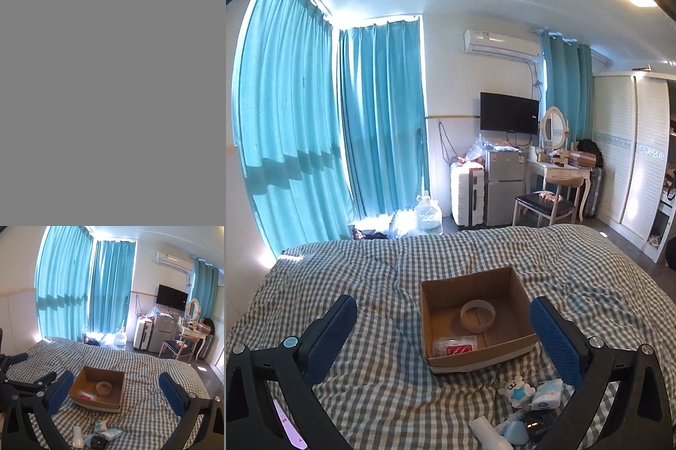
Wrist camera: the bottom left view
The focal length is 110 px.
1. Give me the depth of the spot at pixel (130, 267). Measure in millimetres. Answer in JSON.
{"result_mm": 2016}
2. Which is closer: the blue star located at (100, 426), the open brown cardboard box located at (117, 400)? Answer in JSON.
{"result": "blue star"}
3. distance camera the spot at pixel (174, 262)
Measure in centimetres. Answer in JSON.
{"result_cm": 155.5}
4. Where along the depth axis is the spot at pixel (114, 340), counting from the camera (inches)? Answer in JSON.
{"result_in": 77.8}
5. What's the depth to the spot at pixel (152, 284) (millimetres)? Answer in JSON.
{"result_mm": 2005}
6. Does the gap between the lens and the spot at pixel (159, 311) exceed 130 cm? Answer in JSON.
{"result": true}
